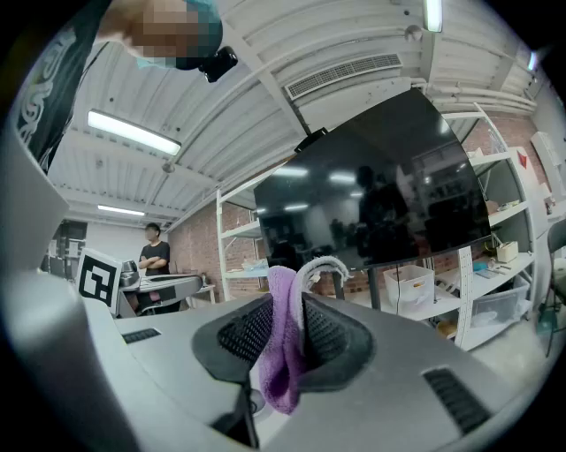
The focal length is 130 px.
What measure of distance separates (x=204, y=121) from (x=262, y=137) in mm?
893

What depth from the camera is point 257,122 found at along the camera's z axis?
1608 millimetres

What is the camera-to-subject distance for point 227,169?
8.164 ft

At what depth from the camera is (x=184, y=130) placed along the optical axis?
1.387 metres

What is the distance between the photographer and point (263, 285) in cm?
191.8

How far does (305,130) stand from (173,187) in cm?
311.7

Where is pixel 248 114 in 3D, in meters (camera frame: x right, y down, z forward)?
(-0.492, -1.526, 1.455)

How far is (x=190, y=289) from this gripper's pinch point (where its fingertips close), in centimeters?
16.6

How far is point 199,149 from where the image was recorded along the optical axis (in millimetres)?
1834

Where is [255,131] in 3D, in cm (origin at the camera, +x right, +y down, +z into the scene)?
(-44.7, -145.3, 176.3)

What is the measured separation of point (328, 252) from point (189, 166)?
283.2 centimetres

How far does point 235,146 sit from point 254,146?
31.4 centimetres

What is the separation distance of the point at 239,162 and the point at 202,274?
2.718 meters

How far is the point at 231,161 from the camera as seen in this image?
2.301 metres

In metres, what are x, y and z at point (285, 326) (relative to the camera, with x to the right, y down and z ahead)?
(0.001, 0.084, 0.098)

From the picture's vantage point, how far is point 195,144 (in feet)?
5.573

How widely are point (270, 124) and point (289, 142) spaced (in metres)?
0.473

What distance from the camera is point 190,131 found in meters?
1.436

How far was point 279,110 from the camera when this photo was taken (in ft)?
4.847
